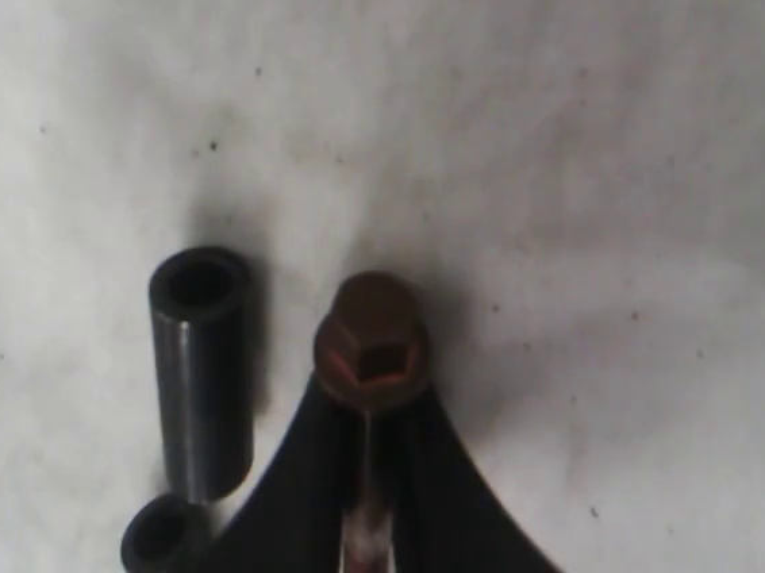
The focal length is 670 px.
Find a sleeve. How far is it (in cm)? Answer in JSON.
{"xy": [204, 370], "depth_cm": 9.3}
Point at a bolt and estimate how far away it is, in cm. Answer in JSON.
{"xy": [373, 353], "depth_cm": 8.5}
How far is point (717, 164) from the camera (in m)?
0.083
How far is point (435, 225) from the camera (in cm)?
9.5
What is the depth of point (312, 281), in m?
0.103
